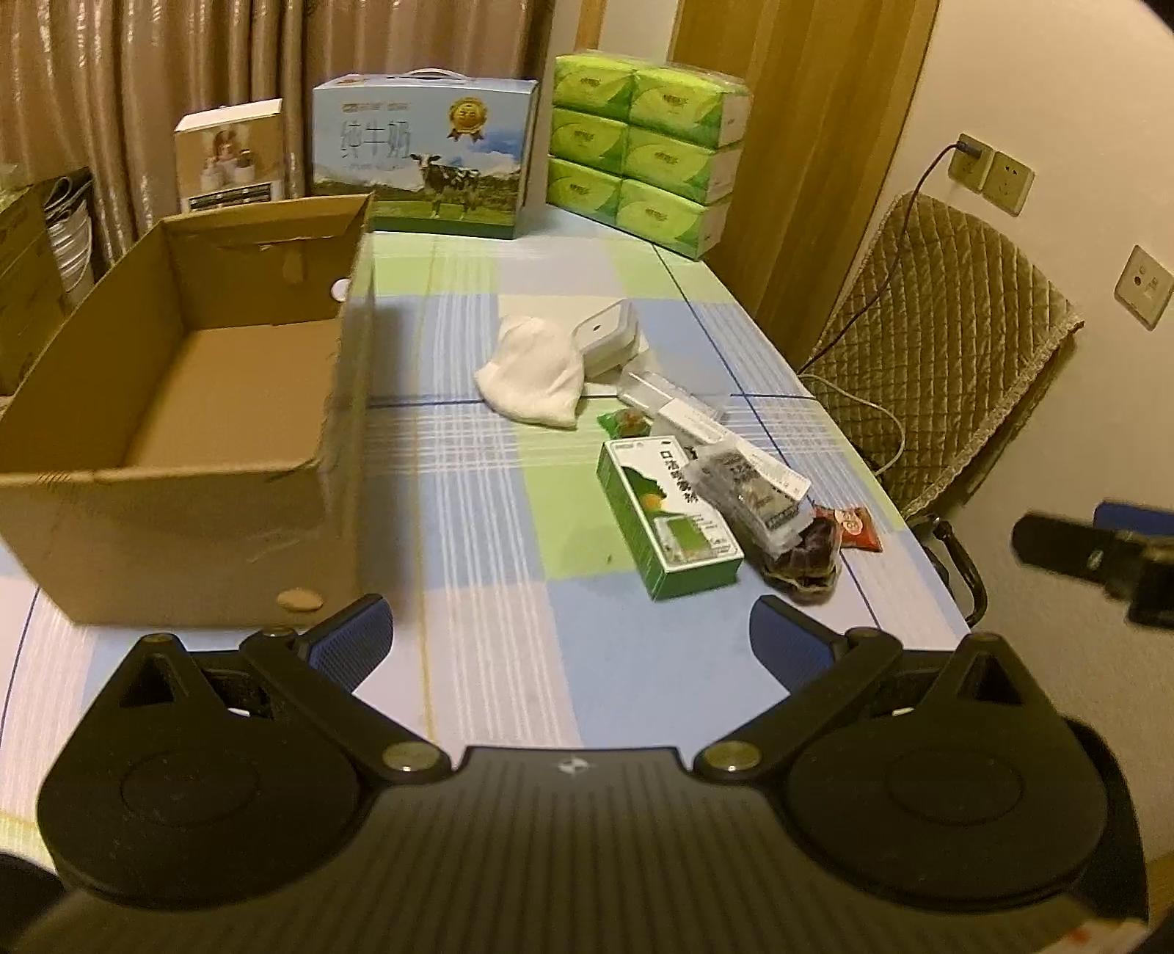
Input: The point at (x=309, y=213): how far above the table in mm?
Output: 118 mm
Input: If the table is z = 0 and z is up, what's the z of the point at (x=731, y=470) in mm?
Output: 50 mm
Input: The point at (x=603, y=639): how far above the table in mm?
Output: 0 mm
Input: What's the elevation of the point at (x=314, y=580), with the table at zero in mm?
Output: 53 mm
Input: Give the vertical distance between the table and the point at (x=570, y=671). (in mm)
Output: 0 mm
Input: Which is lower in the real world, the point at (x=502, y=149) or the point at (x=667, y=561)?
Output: the point at (x=667, y=561)
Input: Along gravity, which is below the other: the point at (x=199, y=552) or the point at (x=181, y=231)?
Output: the point at (x=199, y=552)
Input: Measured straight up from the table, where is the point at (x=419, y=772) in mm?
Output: 212 mm
